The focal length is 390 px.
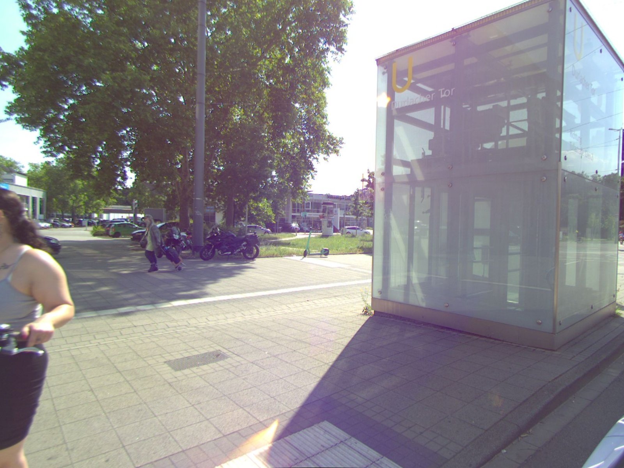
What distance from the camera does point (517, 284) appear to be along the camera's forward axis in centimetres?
484

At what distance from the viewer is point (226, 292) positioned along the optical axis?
26.8ft

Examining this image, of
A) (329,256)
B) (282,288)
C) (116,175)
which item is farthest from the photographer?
(116,175)

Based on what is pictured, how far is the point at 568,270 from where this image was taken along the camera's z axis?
4.63m

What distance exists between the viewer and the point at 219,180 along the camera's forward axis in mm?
17331

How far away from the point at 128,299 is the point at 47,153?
81.3 ft

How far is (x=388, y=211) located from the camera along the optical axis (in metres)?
6.33

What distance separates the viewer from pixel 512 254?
4884mm

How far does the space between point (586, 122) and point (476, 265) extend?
222cm

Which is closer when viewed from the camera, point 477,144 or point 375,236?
point 477,144

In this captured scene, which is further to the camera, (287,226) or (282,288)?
(287,226)

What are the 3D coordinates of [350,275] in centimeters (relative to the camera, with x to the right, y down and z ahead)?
(109, 114, 1092)

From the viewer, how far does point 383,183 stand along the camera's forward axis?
21.1 ft

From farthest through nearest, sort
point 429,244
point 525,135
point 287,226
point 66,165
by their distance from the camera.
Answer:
1. point 287,226
2. point 66,165
3. point 429,244
4. point 525,135

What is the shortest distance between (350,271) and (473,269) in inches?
263

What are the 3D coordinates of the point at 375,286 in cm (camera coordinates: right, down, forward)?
(108, 86, 653)

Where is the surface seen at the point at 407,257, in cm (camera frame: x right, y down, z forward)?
(150, 36, 608)

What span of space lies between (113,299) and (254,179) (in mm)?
10782

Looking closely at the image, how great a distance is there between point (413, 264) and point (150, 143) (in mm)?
17020

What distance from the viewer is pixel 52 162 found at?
25302mm

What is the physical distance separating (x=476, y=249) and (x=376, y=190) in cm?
195

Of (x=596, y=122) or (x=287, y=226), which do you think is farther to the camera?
(x=287, y=226)

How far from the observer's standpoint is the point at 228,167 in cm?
1636
